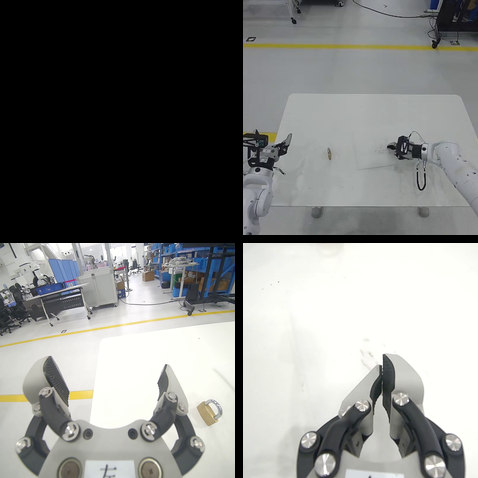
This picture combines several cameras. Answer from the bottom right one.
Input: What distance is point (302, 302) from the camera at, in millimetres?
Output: Its depth is about 193 millimetres.
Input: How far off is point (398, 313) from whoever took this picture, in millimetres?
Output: The camera is 189 millimetres from point (398, 313).
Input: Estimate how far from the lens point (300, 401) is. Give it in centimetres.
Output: Roughly 14.2 centimetres.
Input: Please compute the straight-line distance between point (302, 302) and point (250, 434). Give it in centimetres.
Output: About 15.2 centimetres apart.
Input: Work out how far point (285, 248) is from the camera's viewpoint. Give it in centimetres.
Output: Estimated at 24.1 centimetres.
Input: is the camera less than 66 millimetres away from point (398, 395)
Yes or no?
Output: no
